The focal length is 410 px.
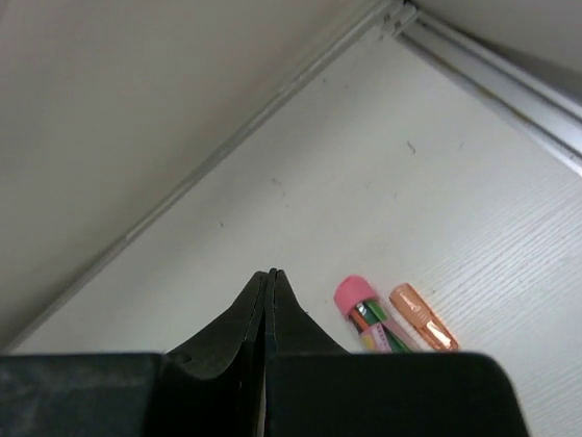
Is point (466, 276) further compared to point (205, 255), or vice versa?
point (205, 255)

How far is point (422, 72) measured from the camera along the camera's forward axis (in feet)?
1.788

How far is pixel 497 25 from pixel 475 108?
0.369 feet

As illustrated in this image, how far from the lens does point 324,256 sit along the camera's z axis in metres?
0.508

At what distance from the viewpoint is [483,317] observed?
0.387 meters

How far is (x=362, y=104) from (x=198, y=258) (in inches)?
12.98

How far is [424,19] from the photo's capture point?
0.595 m

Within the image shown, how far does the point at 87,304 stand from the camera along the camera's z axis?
0.734 m

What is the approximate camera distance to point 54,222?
68.7 centimetres

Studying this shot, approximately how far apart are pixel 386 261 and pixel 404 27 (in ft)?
1.185

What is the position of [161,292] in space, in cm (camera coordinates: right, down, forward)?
(-20.2, 11.7, 63.9)

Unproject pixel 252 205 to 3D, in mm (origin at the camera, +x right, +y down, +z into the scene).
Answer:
(-57, -19, 610)

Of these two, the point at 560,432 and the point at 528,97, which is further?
the point at 528,97

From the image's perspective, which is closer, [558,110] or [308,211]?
[558,110]

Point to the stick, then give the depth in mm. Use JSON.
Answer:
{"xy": [424, 318], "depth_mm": 404}

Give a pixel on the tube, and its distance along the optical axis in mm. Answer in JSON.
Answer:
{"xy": [365, 311], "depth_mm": 408}

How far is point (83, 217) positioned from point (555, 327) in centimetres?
69.3

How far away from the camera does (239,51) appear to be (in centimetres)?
61.2

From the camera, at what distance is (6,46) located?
471 millimetres
